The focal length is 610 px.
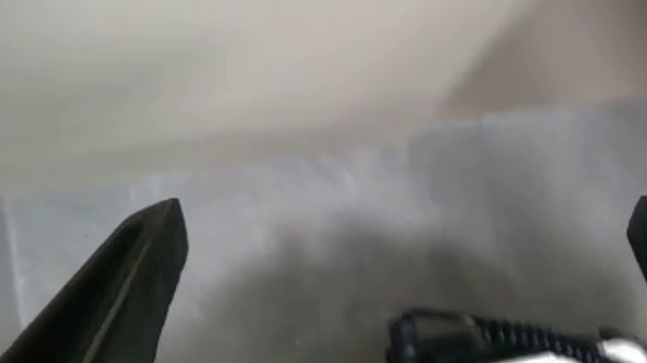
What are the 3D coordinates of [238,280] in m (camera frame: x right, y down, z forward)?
(-0.094, 0.112, 0.680)

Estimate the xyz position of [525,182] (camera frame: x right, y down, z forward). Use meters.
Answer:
(0.243, 0.001, 0.717)

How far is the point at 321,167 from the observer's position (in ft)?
2.31

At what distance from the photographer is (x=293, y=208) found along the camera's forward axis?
0.69m

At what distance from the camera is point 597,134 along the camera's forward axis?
2.379ft

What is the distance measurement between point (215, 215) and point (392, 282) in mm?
213

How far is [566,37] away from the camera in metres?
0.57

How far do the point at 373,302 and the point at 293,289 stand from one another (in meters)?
0.09

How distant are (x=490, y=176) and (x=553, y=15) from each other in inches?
8.13

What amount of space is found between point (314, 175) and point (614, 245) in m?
0.38

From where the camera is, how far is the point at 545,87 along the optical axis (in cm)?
56.8

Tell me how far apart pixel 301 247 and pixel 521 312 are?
0.28 m

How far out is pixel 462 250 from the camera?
70.3cm

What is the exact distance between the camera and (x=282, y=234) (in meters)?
0.69

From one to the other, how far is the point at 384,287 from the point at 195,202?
233 mm

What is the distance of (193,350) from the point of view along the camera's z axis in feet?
2.19

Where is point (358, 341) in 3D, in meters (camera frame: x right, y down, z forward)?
(0.041, 0.184, 0.683)

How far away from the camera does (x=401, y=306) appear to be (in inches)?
27.22
